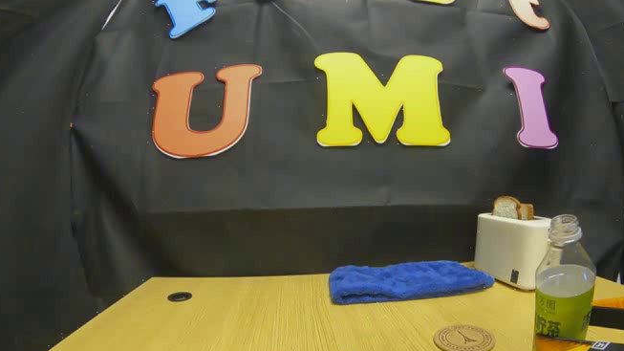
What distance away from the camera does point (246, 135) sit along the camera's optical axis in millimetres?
720

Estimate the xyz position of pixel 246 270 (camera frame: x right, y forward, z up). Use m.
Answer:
(-0.160, 0.682, -0.250)

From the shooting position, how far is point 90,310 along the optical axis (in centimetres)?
59.9

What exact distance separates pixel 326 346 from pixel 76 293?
69.9cm

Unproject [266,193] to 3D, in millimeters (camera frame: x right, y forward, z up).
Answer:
(-104, 689, -45)

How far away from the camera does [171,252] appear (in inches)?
26.99

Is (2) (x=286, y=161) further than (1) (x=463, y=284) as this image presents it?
Yes

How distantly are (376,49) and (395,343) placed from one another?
0.771m

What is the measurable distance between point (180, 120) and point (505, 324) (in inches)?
33.50

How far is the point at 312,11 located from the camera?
0.786 m

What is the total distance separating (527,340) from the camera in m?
0.281

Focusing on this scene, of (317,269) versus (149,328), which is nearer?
(149,328)

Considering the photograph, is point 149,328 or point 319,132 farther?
point 319,132

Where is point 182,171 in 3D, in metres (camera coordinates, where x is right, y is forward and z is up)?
(-0.314, 0.704, 0.022)

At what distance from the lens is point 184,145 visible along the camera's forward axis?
71.7 cm

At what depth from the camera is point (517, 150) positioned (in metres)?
0.683

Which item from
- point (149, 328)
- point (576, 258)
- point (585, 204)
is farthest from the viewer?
point (585, 204)

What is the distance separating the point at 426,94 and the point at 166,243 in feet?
2.548

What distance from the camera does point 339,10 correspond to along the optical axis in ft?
2.574

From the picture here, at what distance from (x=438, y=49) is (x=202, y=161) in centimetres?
71.5

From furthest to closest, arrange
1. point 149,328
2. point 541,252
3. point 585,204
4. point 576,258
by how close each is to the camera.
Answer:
point 585,204 → point 541,252 → point 149,328 → point 576,258

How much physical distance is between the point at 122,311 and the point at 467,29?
120.5cm

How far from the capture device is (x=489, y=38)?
2.471ft
